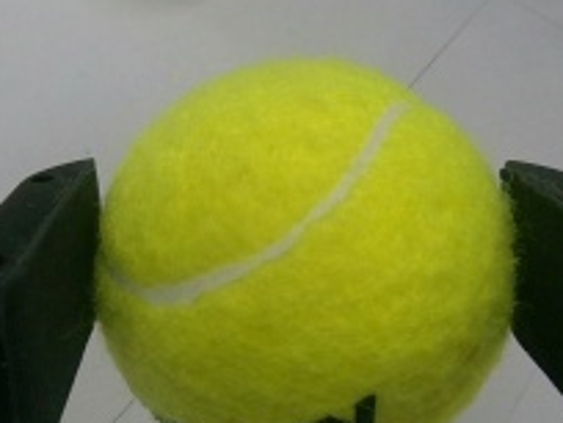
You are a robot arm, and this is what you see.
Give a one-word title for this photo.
Grip
How far away does the point at (26, 355) sit from the point where this was shot, in cm? Leave out the unit.
7.7
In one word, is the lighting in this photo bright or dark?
Bright
farther from camera: the point at (489, 277) or the point at (387, 6)?
point at (387, 6)
Does the held ball near (307, 266) lie farther from the camera than the point at (103, 111)?
No
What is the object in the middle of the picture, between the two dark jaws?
It is a yellow tennis ball with a white seam.
